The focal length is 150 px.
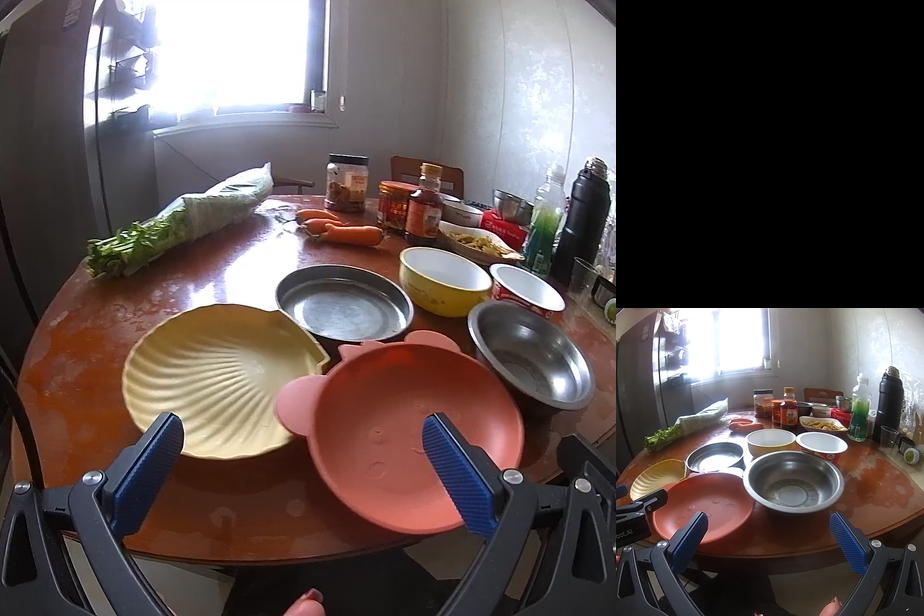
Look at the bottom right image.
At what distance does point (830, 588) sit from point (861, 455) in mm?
700

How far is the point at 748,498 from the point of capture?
195mm

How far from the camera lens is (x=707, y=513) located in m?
0.19

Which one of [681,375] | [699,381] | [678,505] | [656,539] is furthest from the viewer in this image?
[699,381]

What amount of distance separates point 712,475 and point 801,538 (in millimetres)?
172

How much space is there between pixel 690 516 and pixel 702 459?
7.40 inches

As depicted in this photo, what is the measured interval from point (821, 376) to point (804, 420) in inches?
47.76

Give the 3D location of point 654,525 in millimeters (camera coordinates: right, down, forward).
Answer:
(-151, 79, 131)

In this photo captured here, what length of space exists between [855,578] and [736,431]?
0.97m

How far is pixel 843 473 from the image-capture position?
10.94 inches

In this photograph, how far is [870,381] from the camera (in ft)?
2.63

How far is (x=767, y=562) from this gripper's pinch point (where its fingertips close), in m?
0.08

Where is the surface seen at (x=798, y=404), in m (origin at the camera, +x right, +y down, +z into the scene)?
(0.152, -0.306, 0.727)

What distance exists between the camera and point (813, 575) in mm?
590

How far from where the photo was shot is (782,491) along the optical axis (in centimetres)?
23.8

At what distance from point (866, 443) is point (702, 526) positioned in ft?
1.71

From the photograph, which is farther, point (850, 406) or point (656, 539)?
point (850, 406)

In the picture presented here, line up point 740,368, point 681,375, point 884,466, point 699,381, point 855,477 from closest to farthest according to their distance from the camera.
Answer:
point 855,477 < point 884,466 < point 681,375 < point 699,381 < point 740,368

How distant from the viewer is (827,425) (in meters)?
0.49

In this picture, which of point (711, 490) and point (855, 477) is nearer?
point (711, 490)

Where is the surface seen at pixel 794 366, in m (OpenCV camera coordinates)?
(0.252, -1.003, 1.287)

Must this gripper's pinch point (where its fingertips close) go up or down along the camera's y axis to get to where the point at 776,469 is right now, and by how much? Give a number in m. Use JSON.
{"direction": "up", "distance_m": 0.030}

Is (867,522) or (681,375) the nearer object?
(867,522)

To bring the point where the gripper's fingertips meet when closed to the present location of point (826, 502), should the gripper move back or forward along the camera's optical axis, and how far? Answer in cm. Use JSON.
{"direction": "forward", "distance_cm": 3.0}

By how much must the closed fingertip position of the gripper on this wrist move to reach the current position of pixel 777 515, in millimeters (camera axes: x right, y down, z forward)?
(9, 32, 72)

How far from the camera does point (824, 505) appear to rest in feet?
0.50

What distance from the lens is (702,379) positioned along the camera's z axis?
1.27m
